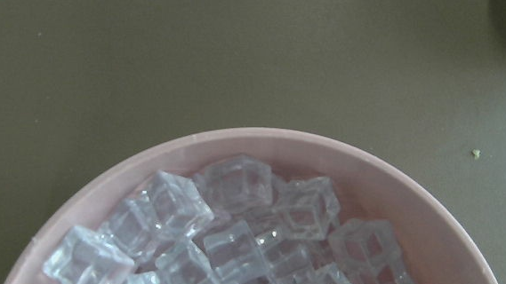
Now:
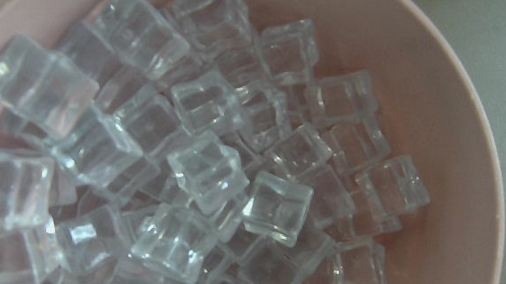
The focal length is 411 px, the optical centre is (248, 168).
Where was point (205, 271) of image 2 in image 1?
out of view
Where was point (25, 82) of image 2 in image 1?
[77, 264]
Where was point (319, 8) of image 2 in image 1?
[334, 171]
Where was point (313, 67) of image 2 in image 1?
[335, 215]
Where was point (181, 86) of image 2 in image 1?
[212, 237]
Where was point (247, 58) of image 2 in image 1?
[271, 211]
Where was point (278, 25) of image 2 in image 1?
[301, 179]
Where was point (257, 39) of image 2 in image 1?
[280, 194]
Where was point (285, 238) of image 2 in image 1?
out of view
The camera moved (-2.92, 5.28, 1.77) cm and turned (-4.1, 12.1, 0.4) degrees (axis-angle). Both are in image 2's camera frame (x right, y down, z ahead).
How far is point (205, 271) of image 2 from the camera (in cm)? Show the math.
Match in image 1: out of view, so can't triangulate
Depth: about 17.7 cm
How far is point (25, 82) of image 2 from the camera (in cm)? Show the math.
Match in image 1: (77, 264)
Lens distortion: small
With the camera's turn undone = (77, 264) rotated by (4.1, -12.1, -0.4) degrees = (-32, 245)
Disparity in y = 245 - 82 = 163 px
Pixels from centre = 245 - 168 = 77 px
Depth = (focal length * move down - pixels from centre * move ahead) / disparity = (411 * 5.28 - 77 * 1.77) / 163 = (2170.08 - 136.29) / 163 = 2033.79 / 163 = 12.5 cm
